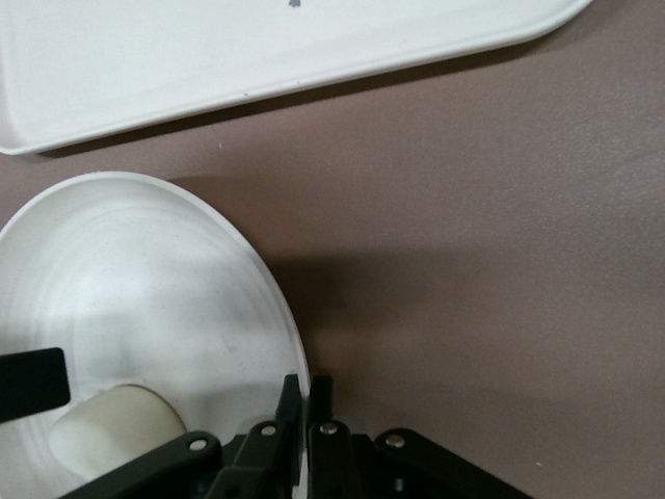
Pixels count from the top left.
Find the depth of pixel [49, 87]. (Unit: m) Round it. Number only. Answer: 0.21
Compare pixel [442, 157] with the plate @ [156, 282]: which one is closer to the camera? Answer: pixel [442, 157]
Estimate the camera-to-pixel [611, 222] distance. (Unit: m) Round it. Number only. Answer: 0.13
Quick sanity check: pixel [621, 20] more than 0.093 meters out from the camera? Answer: yes
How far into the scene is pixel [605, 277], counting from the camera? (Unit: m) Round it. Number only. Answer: 0.13
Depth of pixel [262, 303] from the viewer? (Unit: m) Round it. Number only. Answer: 0.17
